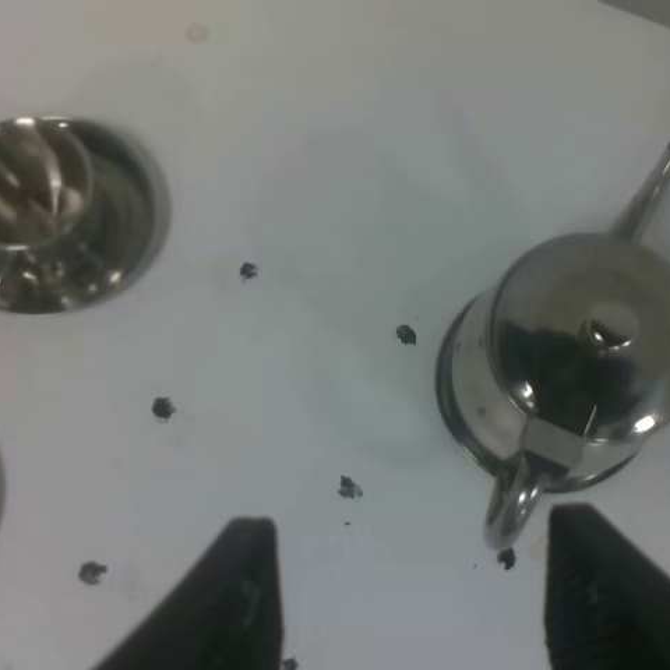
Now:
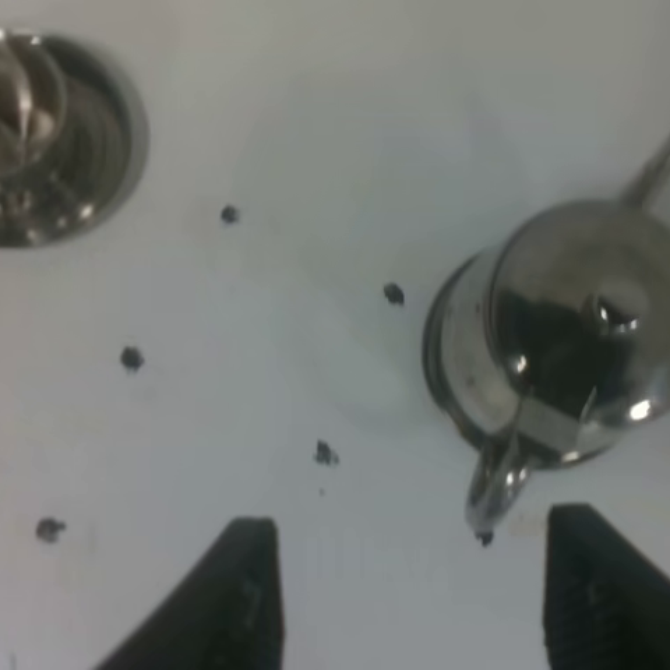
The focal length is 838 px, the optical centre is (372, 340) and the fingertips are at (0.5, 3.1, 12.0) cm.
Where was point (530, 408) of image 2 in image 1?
[535, 428]
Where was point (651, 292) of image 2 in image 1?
[641, 314]
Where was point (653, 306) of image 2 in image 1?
[644, 326]
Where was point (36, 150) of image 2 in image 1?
[67, 223]
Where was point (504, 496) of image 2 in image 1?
[518, 514]
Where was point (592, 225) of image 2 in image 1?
[584, 257]
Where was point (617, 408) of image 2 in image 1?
[620, 424]
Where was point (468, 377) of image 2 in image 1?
[479, 407]
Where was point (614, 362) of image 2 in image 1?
[613, 381]
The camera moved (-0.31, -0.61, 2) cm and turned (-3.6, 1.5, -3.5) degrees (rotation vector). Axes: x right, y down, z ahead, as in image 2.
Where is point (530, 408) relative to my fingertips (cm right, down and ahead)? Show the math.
Match in image 1: (535, 428)
Lens distortion: small
Corrected for the turn = (535, 428) rotated by (3.6, -1.5, 3.5) degrees = (508, 384)
Disparity in y = 384 - 408 = -24 px
Pixels from centre = 384 - 340 = 44 px
Depth = (focal length * move down - pixels from centre * move ahead) / disparity = (838 * (-0.61) - 44 * 2) / (-24) = (-511.18 - 88) / (-24) = -599.18 / (-24) = 25.0 cm
Right of the camera = (x - centre x) * depth / focal length = (530 - 372) * 25.0 / 838 = 4.7 cm
Down from the camera = (y - centre y) * depth / focal length = (408 - 340) * 25.0 / 838 = 2.0 cm
Offset = (right, down, depth) - fingertips = (4.7, 2.0, 25.0) - (0.5, 3.1, 12.0) = (4.2, -1.1, 13.0) cm
Would the fingertips close on that exact spot? no
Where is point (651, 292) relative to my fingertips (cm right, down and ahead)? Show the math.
Match in image 1: (641, 314)
Lens distortion: small
Corrected for the turn = (641, 314) rotated by (3.6, -1.5, 3.5) degrees = (621, 277)
Disparity in x = 621 - 651 = -30 px
Pixels from centre = 621 - 372 = 249 px
Depth = (focal length * move right - pixels from centre * move ahead) / disparity = (838 * (-0.31) - 249 * 2) / (-30) = (-259.78 - 498) / (-30) = -757.78 / (-30) = 25.3 cm
Right of the camera = (x - centre x) * depth / focal length = (651 - 372) * 25.3 / 838 = 8.4 cm
Down from the camera = (y - centre y) * depth / focal length = (292 - 340) * 25.3 / 838 = -1.4 cm
Offset = (right, down, depth) - fingertips = (8.4, -1.4, 25.3) - (0.5, 3.1, 12.0) = (7.9, -4.5, 13.3) cm
Would the fingertips close on that exact spot? no
